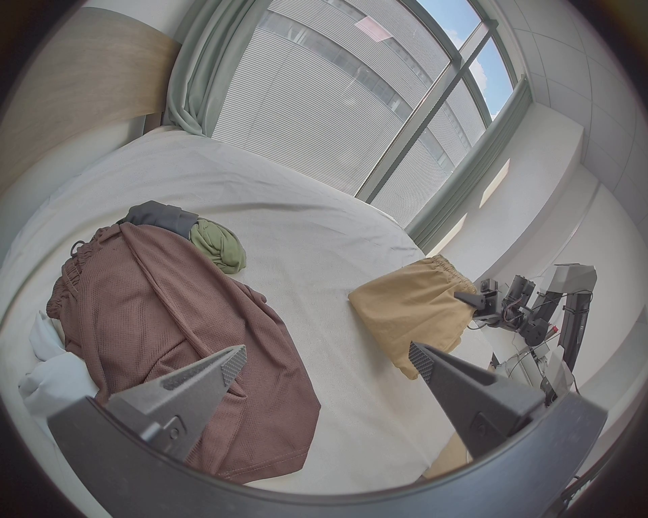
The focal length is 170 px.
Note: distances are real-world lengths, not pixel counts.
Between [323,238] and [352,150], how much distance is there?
1.046 meters

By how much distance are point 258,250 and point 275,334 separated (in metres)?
0.206

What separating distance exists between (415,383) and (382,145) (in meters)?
1.595

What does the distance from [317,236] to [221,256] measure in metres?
0.338

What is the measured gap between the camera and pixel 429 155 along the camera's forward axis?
1.300 meters

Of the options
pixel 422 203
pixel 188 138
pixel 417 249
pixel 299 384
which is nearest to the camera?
pixel 299 384

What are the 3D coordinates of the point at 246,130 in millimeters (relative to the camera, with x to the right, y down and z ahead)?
(-500, -827, 910)

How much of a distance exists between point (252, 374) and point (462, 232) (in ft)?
7.871

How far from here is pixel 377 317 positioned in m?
0.345

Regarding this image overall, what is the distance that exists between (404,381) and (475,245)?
2.093 meters

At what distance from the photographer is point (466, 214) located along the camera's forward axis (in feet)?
5.594

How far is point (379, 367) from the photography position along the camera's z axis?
1.089ft

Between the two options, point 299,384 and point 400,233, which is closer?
point 299,384

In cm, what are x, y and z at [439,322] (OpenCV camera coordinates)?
(20.0, 11.0, 26.0)

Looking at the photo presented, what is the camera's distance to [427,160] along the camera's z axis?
1.327m

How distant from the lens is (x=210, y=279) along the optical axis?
0.828 ft

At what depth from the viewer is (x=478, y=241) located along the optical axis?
1605 millimetres

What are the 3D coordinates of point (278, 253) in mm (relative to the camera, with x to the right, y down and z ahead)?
(-112, -15, 423)

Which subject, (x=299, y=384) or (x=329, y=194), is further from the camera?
(x=329, y=194)

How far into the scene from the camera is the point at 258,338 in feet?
0.807

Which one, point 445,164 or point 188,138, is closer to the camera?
point 188,138

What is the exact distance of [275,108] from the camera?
2.856 ft

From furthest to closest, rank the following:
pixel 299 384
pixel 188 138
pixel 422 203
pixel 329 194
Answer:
1. pixel 422 203
2. pixel 329 194
3. pixel 188 138
4. pixel 299 384
